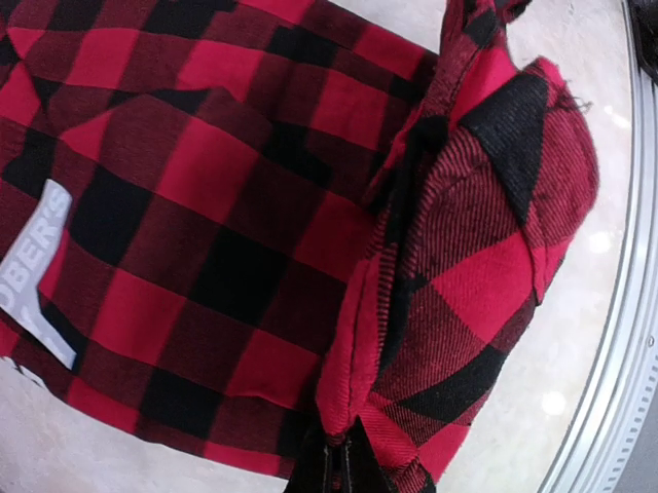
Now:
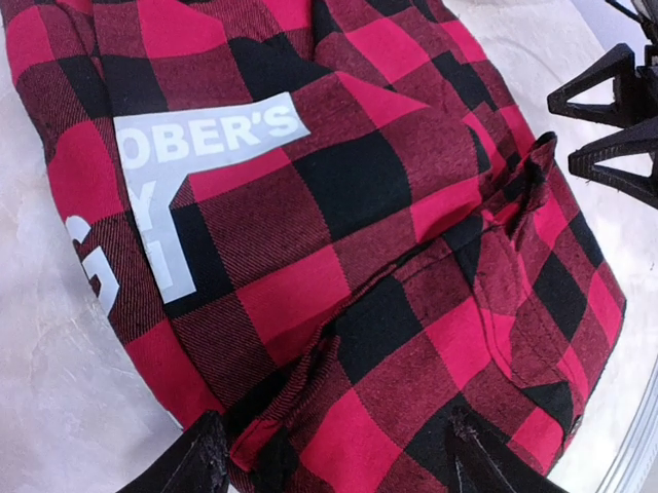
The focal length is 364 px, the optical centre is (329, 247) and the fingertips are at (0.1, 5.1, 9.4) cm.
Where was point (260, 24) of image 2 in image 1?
[13, 135]
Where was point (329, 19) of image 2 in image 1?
[43, 84]
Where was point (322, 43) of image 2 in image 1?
[51, 112]
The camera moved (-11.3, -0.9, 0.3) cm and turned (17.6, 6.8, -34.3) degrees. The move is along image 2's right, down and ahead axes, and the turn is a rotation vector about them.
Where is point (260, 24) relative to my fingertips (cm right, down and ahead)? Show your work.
Same point in image 1: (13, 135)
Lens distortion: too large to triangulate
Depth ≈ 15.6 cm
Right of the camera ≈ -3.5 cm
Down from the camera ≈ -11.2 cm
Offset = (right, down, depth) − fingertips = (-3.5, -11.2, 15.6) − (0.1, 5.1, 9.4) = (-3.6, -16.3, 6.2) cm
Between the fingers? no
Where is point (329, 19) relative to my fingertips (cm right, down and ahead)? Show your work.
Same point in image 1: (43, 84)
Lens distortion: too large to triangulate
Depth ≈ 16.4 cm
Right of the camera ≈ 0.0 cm
Down from the camera ≈ -11.9 cm
Offset = (right, down, depth) − fingertips = (0.0, -11.9, 16.4) − (0.1, 5.1, 9.4) = (-0.1, -17.0, 7.0) cm
Between the fingers? no
